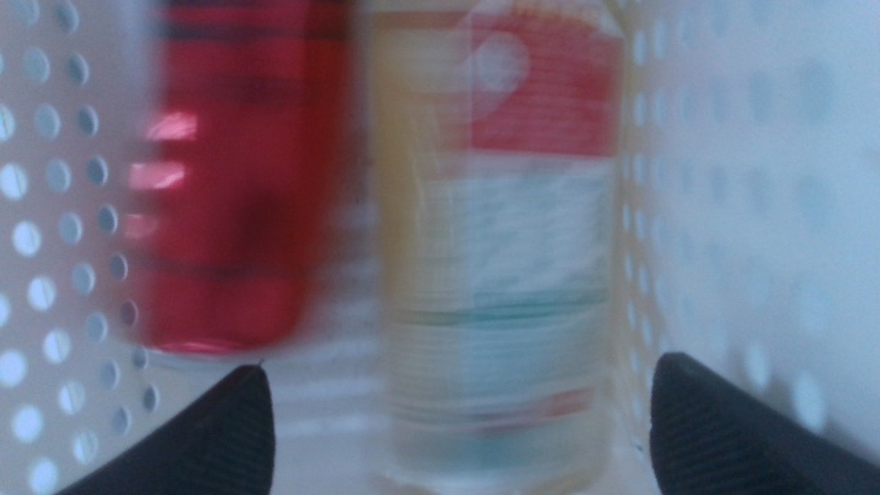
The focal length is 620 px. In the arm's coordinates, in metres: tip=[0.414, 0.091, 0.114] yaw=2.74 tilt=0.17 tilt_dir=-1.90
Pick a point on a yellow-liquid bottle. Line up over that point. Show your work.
Yellow-liquid bottle: pixel (502, 235)
Where the gripper would land: (456, 302)
Offset right in the picture: about 0.016 m
Offset up in the picture: about 0.020 m
Picture right, in the arm's axes = (cos(yaw), sin(yaw)) = (cos(2.74), sin(2.74)) = (-0.920, 0.391)
Picture up, in the arm's axes = (-sin(yaw), cos(yaw)) = (-0.391, -0.920)
Move = offset right * picture right + offset up * picture up = 0.016 * (-0.920, 0.391) + 0.020 * (-0.391, -0.920) = (-0.023, -0.012) m
Target = tip + move = (0.414, 0.091) + (-0.023, -0.012) = (0.391, 0.079) m
Distance to move = sqrt((-0.023)^2 + (-0.012)^2) = 0.026 m
Lined up already (within 0.02 m)? 0.026 >= 0.02, so no
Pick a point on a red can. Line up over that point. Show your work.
Red can: pixel (226, 179)
Where the gripper would land: (456, 302)
Offset right in the picture: about -0.067 m
Offset up in the picture: about 0.040 m
Picture right, in the arm's axes = (cos(yaw), sin(yaw)) = (cos(2.74), sin(2.74)) = (-0.920, 0.391)
Picture up, in the arm's axes = (-sin(yaw), cos(yaw)) = (-0.391, -0.920)
Move = offset right * picture right + offset up * picture up = -0.067 * (-0.920, 0.391) + 0.040 * (-0.391, -0.920) = (0.046, -0.063) m
Target = tip + move = (0.414, 0.091) + (0.046, -0.063) = (0.460, 0.028) m
Distance to move = sqrt(0.046^2 + (-0.063)^2) = 0.078 m
Lined up already (within 0.02 m)? 0.078 >= 0.02, so no
